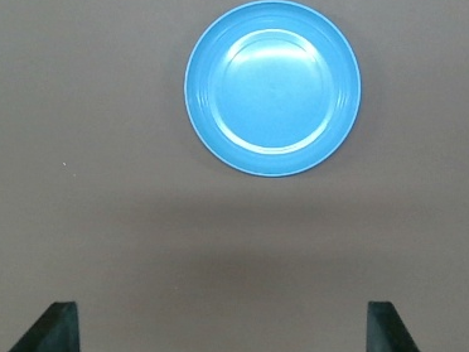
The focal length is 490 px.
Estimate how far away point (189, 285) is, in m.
0.594
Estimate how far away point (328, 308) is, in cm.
59.0
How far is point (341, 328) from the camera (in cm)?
59.1
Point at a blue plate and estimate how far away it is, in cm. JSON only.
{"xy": [271, 83], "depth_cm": 56.2}
